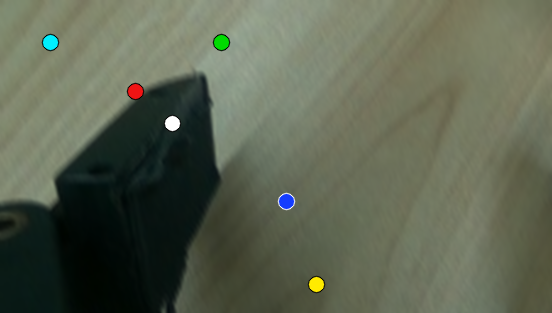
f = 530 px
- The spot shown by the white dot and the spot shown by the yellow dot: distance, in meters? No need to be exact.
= 0.04
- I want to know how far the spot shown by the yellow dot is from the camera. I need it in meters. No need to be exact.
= 0.10
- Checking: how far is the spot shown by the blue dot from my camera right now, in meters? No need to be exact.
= 0.10
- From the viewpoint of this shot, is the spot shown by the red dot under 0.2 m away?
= yes
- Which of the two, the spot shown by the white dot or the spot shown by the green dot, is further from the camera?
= spot shown by the green dot
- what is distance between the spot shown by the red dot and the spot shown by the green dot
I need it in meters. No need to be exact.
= 0.02
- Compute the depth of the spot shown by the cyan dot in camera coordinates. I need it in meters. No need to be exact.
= 0.12
